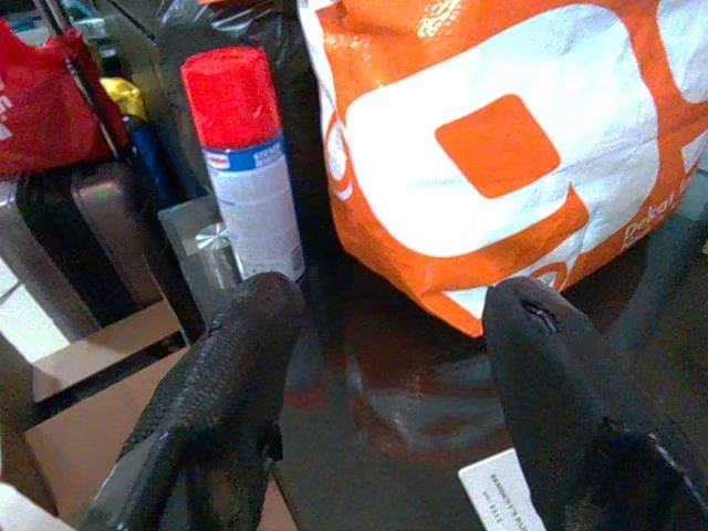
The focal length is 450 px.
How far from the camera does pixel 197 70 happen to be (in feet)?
0.909

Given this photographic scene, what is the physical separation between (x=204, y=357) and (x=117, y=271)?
88.2 centimetres

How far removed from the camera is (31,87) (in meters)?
0.664

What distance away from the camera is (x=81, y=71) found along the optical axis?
0.690m

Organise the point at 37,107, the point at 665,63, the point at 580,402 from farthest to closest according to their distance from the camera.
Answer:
1. the point at 37,107
2. the point at 665,63
3. the point at 580,402

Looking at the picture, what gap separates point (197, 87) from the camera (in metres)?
0.281

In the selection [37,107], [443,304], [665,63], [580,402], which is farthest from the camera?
[37,107]

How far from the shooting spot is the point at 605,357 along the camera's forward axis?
0.223 ft

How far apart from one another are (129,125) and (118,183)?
0.376 feet

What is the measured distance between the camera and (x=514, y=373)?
8.5 cm

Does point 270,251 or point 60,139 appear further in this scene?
point 60,139

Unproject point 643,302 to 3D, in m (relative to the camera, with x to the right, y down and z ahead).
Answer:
(0.218, 0.028, 0.342)

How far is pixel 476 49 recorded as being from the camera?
218 mm

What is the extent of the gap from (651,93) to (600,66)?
4.4 cm

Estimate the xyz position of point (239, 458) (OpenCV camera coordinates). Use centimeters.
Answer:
(-1.7, 2.8, 6.6)

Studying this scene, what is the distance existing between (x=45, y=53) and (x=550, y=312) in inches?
32.43

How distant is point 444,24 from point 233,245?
0.750 ft

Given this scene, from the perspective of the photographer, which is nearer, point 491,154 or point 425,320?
point 491,154

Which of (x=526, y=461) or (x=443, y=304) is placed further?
(x=443, y=304)

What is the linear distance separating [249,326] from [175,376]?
0.56 inches

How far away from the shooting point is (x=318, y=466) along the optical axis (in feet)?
0.887

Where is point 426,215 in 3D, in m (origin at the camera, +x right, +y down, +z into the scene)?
(0.042, -0.031, 0.278)

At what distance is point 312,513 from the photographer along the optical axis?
25.3 centimetres
